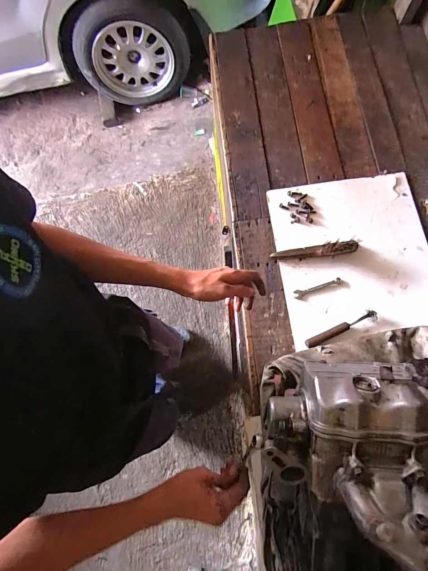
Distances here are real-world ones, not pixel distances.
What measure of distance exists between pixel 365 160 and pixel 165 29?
121.2 cm

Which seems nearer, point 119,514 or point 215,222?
point 119,514

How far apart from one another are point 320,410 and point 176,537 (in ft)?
3.836

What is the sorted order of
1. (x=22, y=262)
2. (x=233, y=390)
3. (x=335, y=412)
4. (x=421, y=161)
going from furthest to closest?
(x=233, y=390)
(x=421, y=161)
(x=335, y=412)
(x=22, y=262)

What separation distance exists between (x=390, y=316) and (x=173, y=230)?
1.034 metres

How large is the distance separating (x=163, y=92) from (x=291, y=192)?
51.68 inches

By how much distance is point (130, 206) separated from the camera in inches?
59.88

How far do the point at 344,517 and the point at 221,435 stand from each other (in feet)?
2.931

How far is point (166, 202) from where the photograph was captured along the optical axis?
1.522 m

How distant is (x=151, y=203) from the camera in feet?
4.990

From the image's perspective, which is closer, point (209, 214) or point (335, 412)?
point (335, 412)

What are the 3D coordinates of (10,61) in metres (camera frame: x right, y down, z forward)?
(-0.993, -1.096, 1.515)

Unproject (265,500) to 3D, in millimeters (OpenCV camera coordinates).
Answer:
(103, 434, 627)

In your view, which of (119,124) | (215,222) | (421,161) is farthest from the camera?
(119,124)

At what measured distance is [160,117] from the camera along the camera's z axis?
5.739ft

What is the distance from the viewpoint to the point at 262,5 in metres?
1.428

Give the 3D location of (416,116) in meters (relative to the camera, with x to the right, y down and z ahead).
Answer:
(0.549, -0.457, 0.839)

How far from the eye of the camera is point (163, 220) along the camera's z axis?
149.0 cm

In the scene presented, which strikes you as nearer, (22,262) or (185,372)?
(22,262)

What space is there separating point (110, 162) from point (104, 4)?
2.165 ft

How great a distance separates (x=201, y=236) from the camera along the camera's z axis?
58.74 inches

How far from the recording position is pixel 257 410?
0.685 meters

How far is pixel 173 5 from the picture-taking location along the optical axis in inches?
52.92
